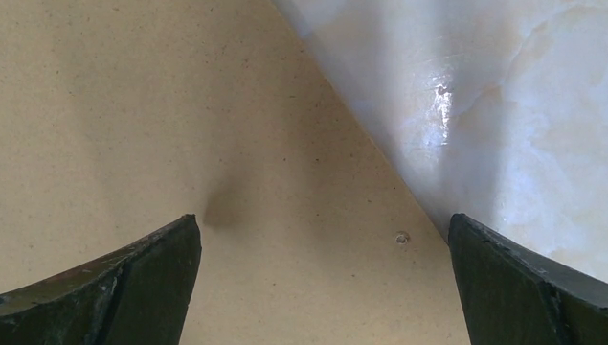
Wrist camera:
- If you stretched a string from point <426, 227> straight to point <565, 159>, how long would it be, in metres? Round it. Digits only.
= 0.05
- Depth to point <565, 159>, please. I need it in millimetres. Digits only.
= 133
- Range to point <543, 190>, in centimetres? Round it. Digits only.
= 14
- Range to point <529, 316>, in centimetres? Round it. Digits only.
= 9
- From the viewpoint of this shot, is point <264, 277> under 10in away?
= yes
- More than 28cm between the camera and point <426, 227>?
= no
